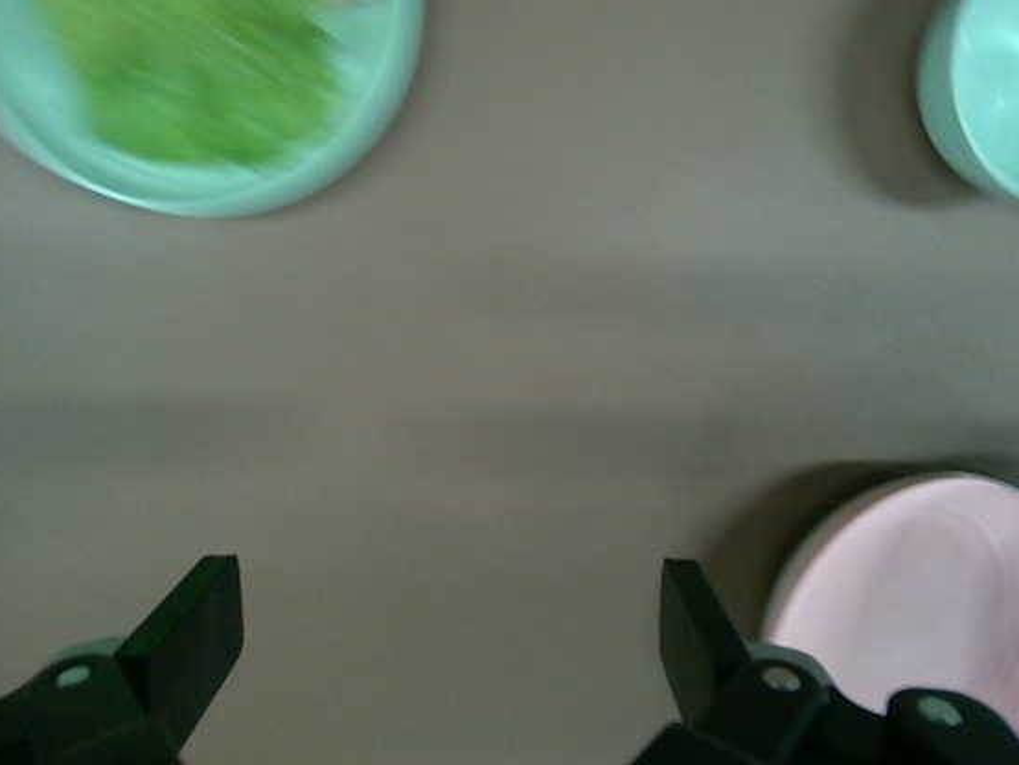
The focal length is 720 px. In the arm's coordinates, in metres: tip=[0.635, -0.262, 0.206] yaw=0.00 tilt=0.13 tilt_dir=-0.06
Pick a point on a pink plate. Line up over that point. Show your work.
Pink plate: at (931, 591)
Where the gripper would land: (424, 415)
Offset right in the image ~ 0.279 m
Offset up in the image ~ -0.111 m
Image right, in the arm's axes = (cos(yaw), sin(yaw)) = (cos(0.00), sin(0.00)) = (1.000, 0.000)
Image up, in the arm's axes = (-sin(yaw), cos(yaw)) = (0.000, 1.000)
Move = offset right * image right + offset up * image up = 0.279 * (1.000, 0.000) + (-0.111) * (0.000, 1.000) = (0.279, -0.111) m
Target = tip + move = (0.635, -0.262) + (0.279, -0.111) = (0.914, -0.373) m
Distance to move = sqrt(0.279**2 + (-0.111)**2) = 0.300 m
Lined up to begin with (within 0.02 m)? 0.300 >= 0.02, so no
